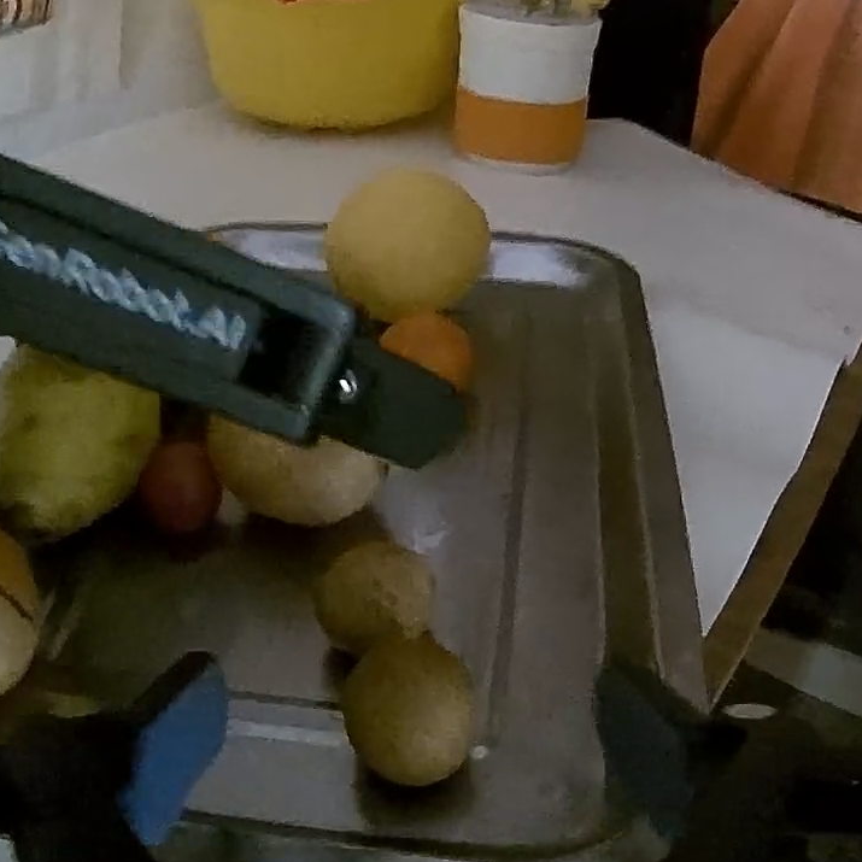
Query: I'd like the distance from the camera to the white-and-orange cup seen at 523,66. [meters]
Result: 0.471
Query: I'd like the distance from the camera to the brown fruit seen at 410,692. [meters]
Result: 0.171
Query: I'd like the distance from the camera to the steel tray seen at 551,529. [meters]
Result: 0.244
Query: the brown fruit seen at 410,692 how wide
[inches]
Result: 1.0
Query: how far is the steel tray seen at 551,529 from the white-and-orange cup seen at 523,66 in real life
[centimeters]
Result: 33.0
